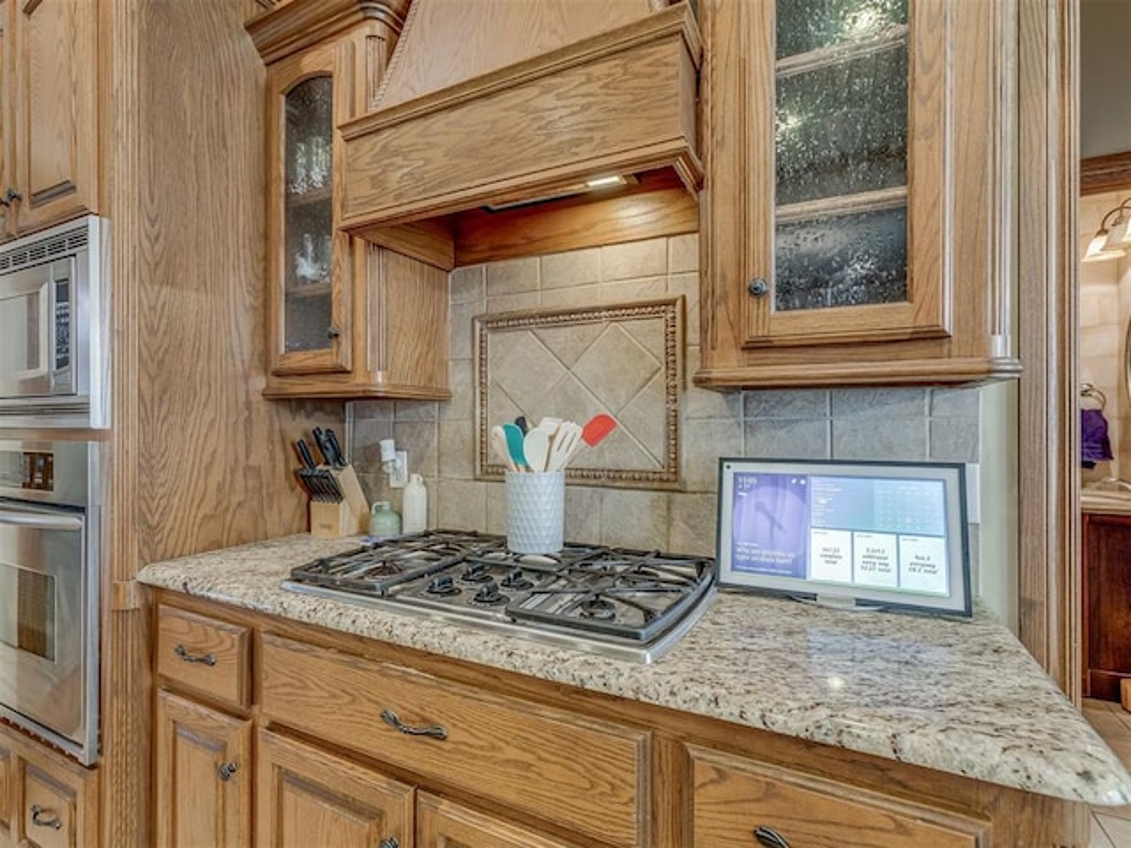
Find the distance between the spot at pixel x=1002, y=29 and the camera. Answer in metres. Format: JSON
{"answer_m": 1.121}
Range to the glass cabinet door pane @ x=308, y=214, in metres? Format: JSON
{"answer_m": 1.794}
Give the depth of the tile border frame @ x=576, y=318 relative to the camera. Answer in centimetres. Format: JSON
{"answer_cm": 172.9}
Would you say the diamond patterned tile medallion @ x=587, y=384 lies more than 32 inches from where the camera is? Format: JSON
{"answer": true}
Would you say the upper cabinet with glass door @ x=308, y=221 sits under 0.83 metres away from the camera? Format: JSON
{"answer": false}
